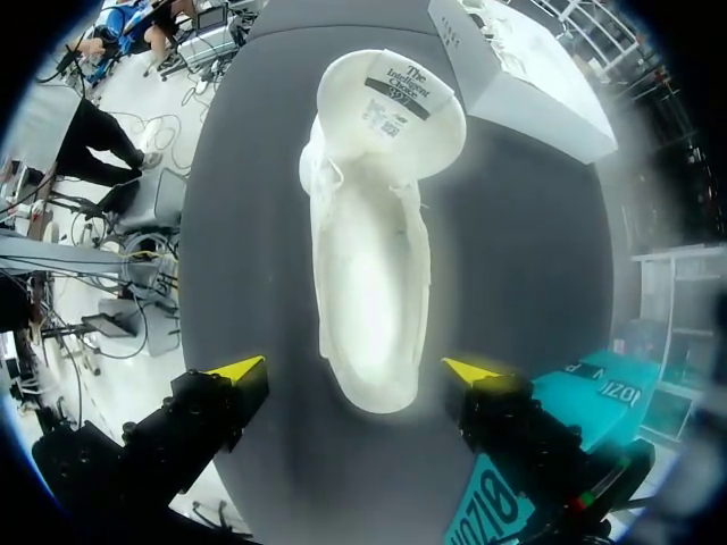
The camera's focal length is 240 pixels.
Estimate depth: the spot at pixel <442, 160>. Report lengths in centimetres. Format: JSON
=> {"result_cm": 10.5}
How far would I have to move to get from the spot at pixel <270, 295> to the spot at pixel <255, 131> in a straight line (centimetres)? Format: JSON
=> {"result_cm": 20.1}
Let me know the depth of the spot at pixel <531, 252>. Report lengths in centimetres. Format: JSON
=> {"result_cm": 24.5}
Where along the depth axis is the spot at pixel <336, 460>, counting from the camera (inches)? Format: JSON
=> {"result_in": 9.1}
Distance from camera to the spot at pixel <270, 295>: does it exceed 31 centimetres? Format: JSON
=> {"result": false}
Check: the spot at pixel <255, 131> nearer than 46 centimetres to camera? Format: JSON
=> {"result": true}
